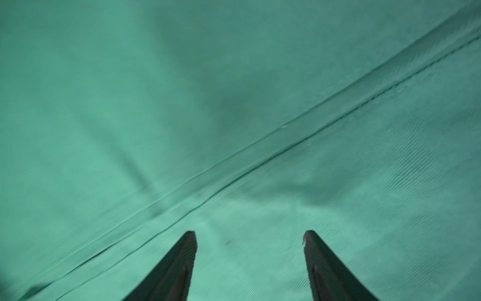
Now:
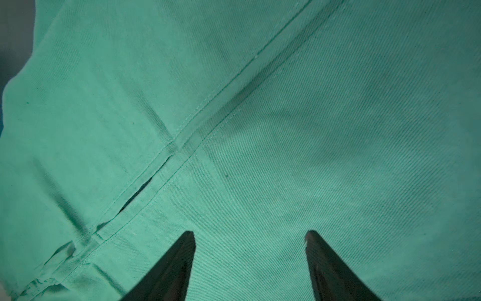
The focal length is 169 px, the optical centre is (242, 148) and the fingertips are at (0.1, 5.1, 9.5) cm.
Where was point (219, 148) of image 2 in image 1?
[223, 213]
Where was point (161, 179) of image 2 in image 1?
[137, 241]
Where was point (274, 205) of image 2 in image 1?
[281, 272]
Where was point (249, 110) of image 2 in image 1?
[266, 179]
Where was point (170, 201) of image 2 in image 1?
[149, 264]
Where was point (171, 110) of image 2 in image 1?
[159, 165]
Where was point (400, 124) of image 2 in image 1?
[420, 210]
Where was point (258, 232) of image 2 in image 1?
[258, 298]
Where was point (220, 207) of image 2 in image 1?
[215, 272]
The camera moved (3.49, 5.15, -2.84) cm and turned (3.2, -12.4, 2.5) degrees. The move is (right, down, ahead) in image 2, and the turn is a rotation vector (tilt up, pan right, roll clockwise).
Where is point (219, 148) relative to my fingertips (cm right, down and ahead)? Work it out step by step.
In image 1: (223, 213)
Lens distortion: small
Corrected for the turn = (223, 213) rotated by (-3.2, 12.4, -2.5) degrees = (263, 224)
Shift in y = 224 − 148 = 76 px
Pixels from centre = 224 − 148 = 76 px
Depth = (focal length × move down − pixels from centre × move ahead) ÷ shift = (169 × 5.15 − 76 × (-2.84)) ÷ 76 = (870.35 − (-215.84)) ÷ 76 = 1086.19 ÷ 76 = 14.3 cm
Right of the camera = (x − centre x) × depth ÷ focal length = (219 − 242) × 14.3 ÷ 169 = -1.9 cm
Down from the camera = (y − centre y) × depth ÷ focal length = (148 − 148) × 14.3 ÷ 169 = 0.0 cm
From the fingertips = (right, down, depth) − fingertips = (-1.9, 0.0, 14.3) − (0.1, 5.1, 9.5) = (-2.0, -5.1, 4.8) cm
Would closing now pinch that exact spot? no
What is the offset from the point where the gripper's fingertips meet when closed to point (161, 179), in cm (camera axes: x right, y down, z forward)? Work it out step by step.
In image 1: (137, 241)
Lens distortion: small
Corrected for the turn = (137, 241) rotated by (-3.2, 12.4, -2.5) degrees = (184, 247)
Shift in y = 247 − 179 = 68 px
Pixels from centre = 247 − 148 = 99 px
Depth = (focal length × move down − pixels from centre × move ahead) ÷ shift = (169 × 5.15 − 99 × (-2.84)) ÷ 68 = (870.35 − (-281.16)) ÷ 68 = 1151.51 ÷ 68 = 16.9 cm
Right of the camera = (x − centre x) × depth ÷ focal length = (161 − 242) × 16.9 ÷ 169 = -8.1 cm
Down from the camera = (y − centre y) × depth ÷ focal length = (179 − 148) × 16.9 ÷ 169 = 3.1 cm
From the fingertips = (right, down, depth) − fingertips = (-8.1, 3.1, 16.9) − (0.1, 5.1, 9.5) = (-8.2, -2.0, 7.4) cm
Would closing now pinch that exact spot? no
